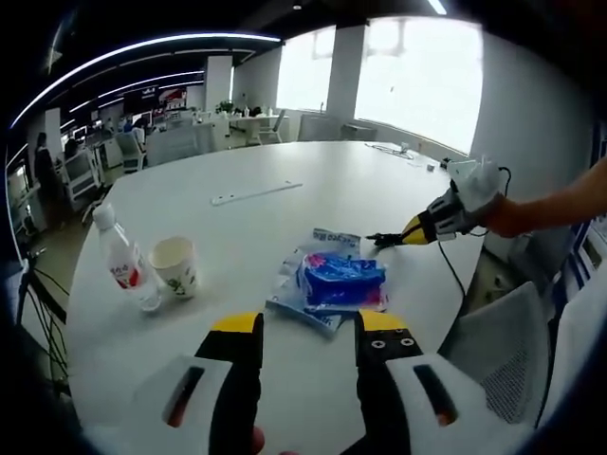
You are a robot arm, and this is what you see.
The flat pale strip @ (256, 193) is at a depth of 57.1 cm.
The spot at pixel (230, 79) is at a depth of 442.2 cm.
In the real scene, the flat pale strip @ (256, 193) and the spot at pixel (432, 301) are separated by 52.4 cm, point to point.
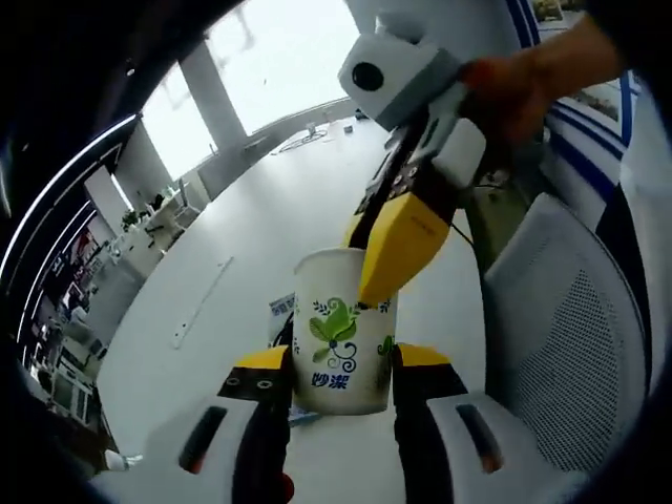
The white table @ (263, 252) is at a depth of 51.9 cm.
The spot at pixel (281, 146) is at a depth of 157.3 cm.
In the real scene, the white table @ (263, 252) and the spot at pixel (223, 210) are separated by 55.9 cm, point to point.
